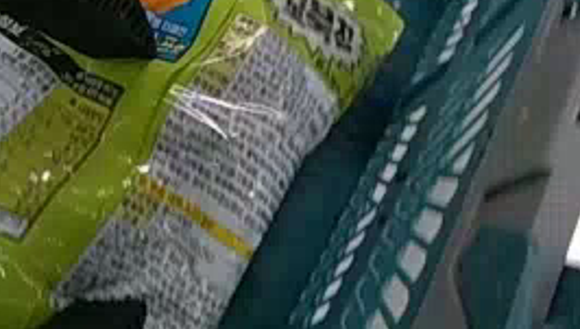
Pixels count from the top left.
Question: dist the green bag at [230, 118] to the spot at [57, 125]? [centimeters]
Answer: Taking depth into account, the green bag at [230, 118] and the spot at [57, 125] are 5.1 centimeters apart.

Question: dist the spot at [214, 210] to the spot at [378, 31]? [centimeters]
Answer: Taking depth into account, the spot at [214, 210] and the spot at [378, 31] are 11.9 centimeters apart.

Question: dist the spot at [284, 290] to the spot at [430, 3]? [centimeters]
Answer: Taking depth into account, the spot at [284, 290] and the spot at [430, 3] are 16.2 centimeters apart.

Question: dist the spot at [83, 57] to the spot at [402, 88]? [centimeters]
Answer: Taking depth into account, the spot at [83, 57] and the spot at [402, 88] are 13.8 centimeters apart.

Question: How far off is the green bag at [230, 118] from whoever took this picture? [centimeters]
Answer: The green bag at [230, 118] is at a depth of 16.3 centimeters.

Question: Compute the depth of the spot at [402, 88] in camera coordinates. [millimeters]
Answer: The estimated depth of the spot at [402, 88] from the camera is 226 millimeters.

